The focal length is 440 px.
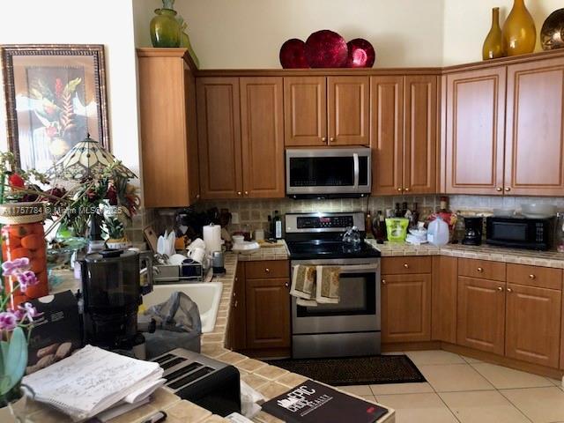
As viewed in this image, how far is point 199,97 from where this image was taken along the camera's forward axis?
356cm

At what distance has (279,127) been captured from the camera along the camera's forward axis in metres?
3.63

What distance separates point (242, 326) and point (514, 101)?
265cm

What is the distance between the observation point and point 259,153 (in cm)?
365

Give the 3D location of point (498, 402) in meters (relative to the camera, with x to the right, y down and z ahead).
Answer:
(1.37, 1.21, 2.81)

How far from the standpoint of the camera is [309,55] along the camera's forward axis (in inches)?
143

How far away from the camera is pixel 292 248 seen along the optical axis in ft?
11.9

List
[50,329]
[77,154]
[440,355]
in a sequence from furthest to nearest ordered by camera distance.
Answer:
[440,355] → [77,154] → [50,329]

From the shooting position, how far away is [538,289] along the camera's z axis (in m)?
3.05

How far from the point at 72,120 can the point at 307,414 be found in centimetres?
243

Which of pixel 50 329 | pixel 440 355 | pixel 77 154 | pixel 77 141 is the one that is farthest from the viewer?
pixel 440 355

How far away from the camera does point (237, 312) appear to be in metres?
3.36

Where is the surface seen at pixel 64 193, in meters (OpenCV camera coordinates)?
(-1.06, -0.09, 2.16)

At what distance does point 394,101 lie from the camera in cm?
363

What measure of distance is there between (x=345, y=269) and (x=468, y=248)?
0.96 m

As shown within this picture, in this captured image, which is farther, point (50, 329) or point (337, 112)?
point (337, 112)

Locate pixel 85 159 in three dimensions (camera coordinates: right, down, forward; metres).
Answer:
(-1.04, -0.27, 2.35)

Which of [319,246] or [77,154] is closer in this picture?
[77,154]

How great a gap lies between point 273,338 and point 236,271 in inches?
26.0

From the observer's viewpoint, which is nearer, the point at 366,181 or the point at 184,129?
the point at 184,129

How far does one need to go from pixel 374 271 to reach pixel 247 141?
1458 millimetres

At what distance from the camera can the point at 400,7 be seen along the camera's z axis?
3865mm

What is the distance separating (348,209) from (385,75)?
1.18 m
